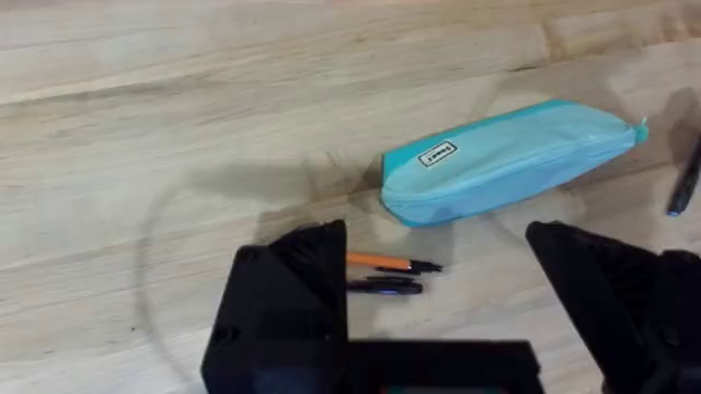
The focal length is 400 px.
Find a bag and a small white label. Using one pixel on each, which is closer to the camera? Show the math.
Bag: pixel (478, 167), depth ≈ 31.8 cm
Small white label: pixel (444, 149), depth ≈ 35.5 cm
Comparison: 31.8 < 35.5
Closer to the camera: bag
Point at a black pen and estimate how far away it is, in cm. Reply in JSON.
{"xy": [687, 181], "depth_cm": 44.4}
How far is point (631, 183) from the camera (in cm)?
43.8
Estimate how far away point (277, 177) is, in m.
0.374
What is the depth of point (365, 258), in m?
0.378
